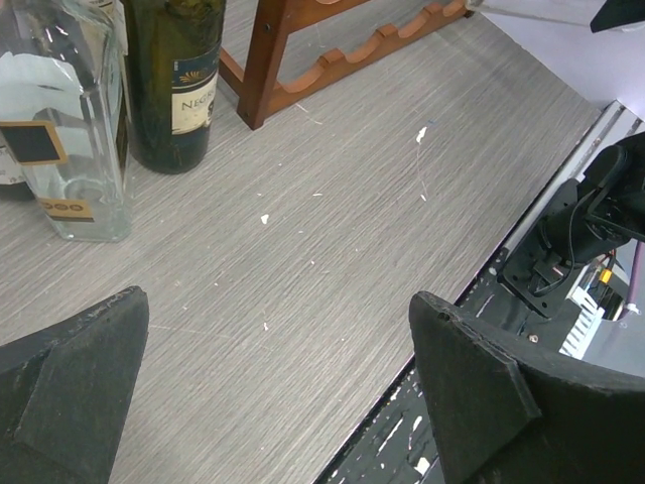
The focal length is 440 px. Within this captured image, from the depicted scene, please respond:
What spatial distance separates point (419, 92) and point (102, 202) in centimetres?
41.9

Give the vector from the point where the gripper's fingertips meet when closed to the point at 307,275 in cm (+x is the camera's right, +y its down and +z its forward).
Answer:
(0.1, 1.3, 26.7)

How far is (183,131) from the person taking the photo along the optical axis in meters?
0.359

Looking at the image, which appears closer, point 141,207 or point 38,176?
point 38,176

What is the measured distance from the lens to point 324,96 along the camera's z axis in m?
0.517

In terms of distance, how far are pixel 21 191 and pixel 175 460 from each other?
26.4 centimetres

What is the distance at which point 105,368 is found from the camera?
11.0 cm

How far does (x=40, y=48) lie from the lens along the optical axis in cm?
19.7

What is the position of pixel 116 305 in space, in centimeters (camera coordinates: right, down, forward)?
(-5.9, 1.8, 11.9)

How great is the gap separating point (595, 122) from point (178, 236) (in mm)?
606

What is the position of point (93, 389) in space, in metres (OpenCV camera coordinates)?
(-0.056, 0.036, 0.102)

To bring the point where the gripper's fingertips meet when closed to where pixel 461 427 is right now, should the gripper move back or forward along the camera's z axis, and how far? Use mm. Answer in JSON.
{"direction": "back", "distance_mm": 42}

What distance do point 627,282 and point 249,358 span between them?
45.3cm

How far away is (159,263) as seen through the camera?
375 mm

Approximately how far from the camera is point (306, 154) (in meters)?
0.474

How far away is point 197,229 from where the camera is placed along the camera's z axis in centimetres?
40.0

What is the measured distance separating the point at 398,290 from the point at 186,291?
204mm

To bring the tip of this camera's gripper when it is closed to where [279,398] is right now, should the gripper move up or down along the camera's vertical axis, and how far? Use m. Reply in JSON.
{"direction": "down", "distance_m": 0.112}

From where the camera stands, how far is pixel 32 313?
0.326 m

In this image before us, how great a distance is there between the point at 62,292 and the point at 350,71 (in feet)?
1.314

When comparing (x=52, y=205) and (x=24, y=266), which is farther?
(x=24, y=266)

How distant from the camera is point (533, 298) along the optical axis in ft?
1.552

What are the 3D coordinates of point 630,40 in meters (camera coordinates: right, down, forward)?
(0.419, -0.275, 0.630)

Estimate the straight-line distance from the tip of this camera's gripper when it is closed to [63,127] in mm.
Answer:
173

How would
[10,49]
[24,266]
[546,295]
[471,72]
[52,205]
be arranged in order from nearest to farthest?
[10,49]
[52,205]
[24,266]
[546,295]
[471,72]

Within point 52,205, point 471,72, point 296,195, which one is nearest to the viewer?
point 52,205

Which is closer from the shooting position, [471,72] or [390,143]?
[390,143]
